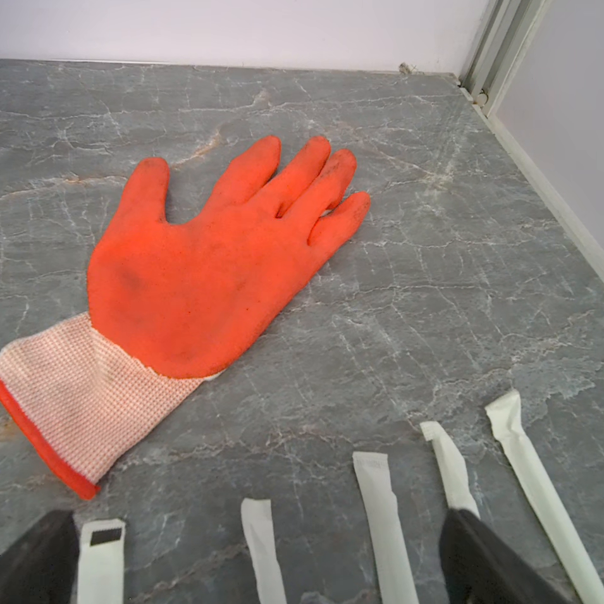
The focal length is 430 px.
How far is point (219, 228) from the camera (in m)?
0.22
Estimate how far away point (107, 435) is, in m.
0.16
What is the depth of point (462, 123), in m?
0.34
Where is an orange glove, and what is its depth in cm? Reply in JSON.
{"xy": [190, 286], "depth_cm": 20.0}
